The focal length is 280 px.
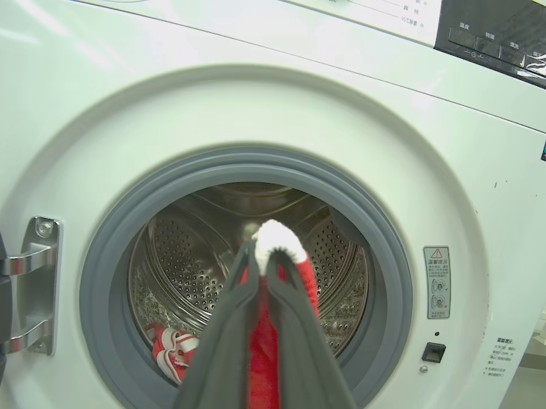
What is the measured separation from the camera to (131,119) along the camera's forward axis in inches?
8.72

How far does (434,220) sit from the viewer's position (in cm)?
25.1

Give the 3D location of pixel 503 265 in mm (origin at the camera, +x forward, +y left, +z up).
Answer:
(249, -210, -56)

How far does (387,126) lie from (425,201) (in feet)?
0.247

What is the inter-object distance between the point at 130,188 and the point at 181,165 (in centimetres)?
5.0

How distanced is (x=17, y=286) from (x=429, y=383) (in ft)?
1.304

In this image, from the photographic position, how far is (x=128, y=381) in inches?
10.45

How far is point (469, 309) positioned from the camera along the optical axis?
0.884ft

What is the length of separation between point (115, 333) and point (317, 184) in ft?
0.783

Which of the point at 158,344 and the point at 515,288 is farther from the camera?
the point at 158,344

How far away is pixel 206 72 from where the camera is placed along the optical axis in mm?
216

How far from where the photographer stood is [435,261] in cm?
26.0

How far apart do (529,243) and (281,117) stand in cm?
25.1

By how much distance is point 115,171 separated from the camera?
0.749ft

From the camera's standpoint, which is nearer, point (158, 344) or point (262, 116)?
point (262, 116)

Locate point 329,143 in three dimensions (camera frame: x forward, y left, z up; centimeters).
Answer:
(23.2, -4.7, 5.1)

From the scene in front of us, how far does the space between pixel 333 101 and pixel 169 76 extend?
5.29 inches

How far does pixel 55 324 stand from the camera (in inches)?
9.72

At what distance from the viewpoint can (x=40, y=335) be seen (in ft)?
0.780

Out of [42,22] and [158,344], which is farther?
[158,344]

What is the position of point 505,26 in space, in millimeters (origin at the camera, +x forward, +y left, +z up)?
(240, -212, 163)
